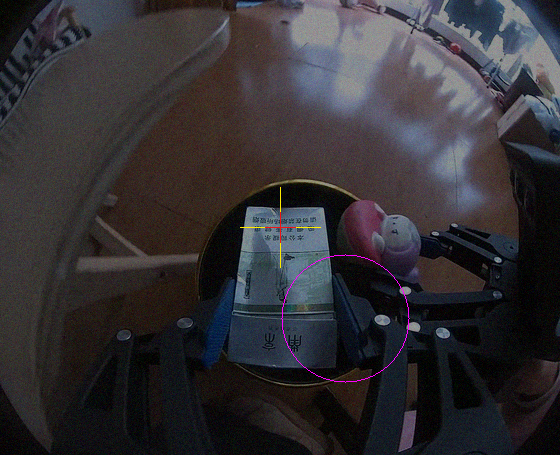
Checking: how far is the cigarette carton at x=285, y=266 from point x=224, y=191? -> Roughly 17.4 inches
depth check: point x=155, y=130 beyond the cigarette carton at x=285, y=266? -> Yes
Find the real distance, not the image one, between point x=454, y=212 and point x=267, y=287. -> Roughly 30.1 inches
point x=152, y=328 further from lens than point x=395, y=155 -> No
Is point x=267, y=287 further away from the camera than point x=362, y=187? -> No
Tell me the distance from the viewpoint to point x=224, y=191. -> Roughly 20.7 inches
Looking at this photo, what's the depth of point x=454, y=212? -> Roughly 22.4 inches
